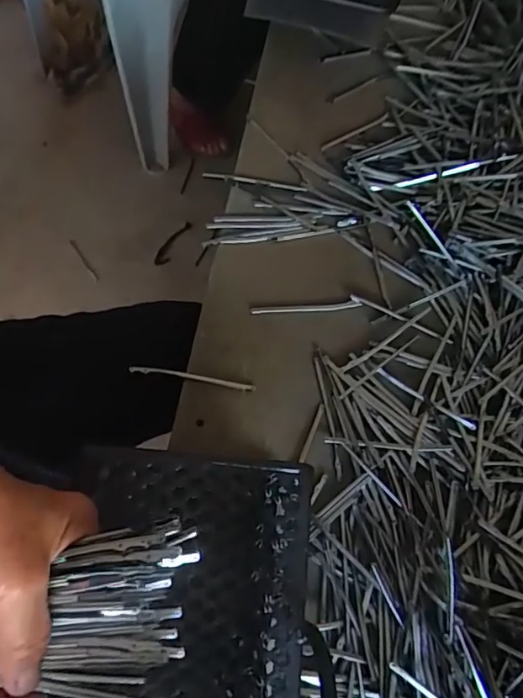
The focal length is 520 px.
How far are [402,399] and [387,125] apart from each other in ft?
0.96

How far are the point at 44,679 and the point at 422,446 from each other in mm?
308

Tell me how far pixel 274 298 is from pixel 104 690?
31.5 centimetres

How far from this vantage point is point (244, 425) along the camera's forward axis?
1.410ft

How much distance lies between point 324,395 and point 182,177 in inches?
33.53

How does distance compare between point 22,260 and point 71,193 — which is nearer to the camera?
point 22,260

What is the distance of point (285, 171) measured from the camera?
514 mm

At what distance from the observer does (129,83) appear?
38.30 inches

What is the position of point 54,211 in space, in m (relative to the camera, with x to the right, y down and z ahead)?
(-0.439, -0.291, 1.100)

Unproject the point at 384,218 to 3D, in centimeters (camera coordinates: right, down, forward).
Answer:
(12.0, -12.7, 50.6)

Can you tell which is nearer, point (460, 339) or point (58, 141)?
point (460, 339)

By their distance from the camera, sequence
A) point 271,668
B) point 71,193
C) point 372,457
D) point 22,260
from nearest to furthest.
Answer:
1. point 271,668
2. point 372,457
3. point 22,260
4. point 71,193

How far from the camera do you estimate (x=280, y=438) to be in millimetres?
428

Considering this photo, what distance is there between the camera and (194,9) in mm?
802

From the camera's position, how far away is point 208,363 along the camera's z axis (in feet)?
1.45

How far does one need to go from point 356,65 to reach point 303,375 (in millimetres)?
356

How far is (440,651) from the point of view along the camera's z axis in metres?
0.36

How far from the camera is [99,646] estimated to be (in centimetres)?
25.7

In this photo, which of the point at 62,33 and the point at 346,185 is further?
the point at 62,33

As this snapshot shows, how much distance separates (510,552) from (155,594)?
28.0 centimetres

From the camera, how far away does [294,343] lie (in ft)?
1.51

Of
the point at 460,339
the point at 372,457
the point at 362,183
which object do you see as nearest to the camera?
the point at 372,457

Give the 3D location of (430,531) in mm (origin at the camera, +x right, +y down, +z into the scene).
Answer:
(129, 139, 395)
